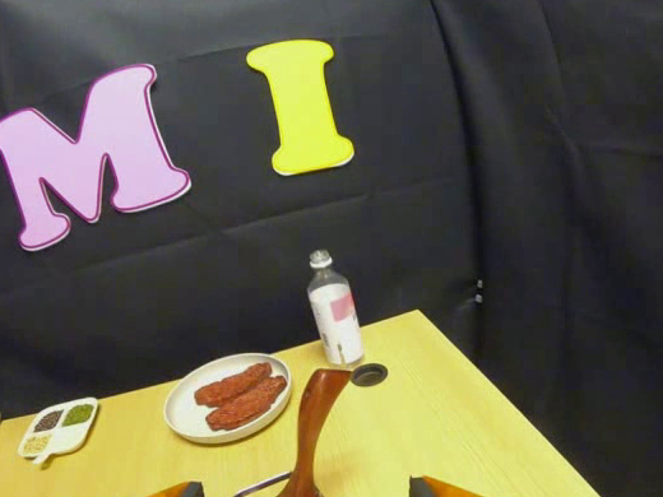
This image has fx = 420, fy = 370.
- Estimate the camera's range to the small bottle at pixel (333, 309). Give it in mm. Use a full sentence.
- The camera sees the small bottle at pixel (333, 309) at a depth of 552 mm.
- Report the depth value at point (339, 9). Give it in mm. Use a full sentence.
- Looking through the camera, point (339, 9) is about 707 mm away.
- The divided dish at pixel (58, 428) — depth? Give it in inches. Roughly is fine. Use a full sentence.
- The divided dish at pixel (58, 428) appears at a camera distance of 21 in.
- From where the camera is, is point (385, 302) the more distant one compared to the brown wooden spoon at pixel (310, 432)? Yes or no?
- Yes.
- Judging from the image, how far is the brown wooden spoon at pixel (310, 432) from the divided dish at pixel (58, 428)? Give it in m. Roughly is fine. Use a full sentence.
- Measured in 3D, the distance from the brown wooden spoon at pixel (310, 432) to the divided dish at pixel (58, 428) is 0.56 m.
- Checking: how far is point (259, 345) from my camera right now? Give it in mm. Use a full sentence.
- Looking through the camera, point (259, 345) is about 797 mm away.
